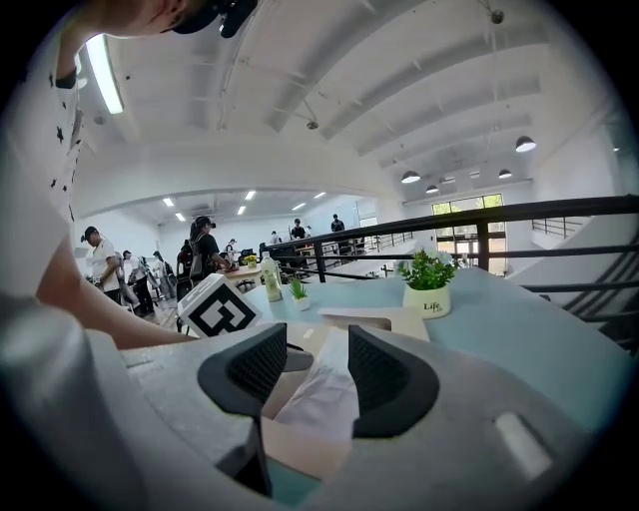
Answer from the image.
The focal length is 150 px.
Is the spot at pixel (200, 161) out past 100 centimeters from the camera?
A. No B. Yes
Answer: B. Yes
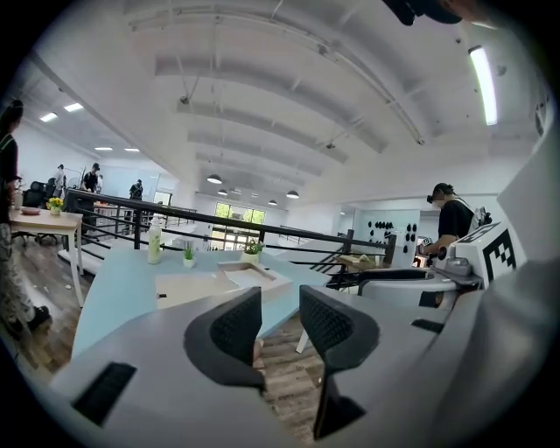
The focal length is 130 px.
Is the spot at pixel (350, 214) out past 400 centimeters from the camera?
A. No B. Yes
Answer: B. Yes
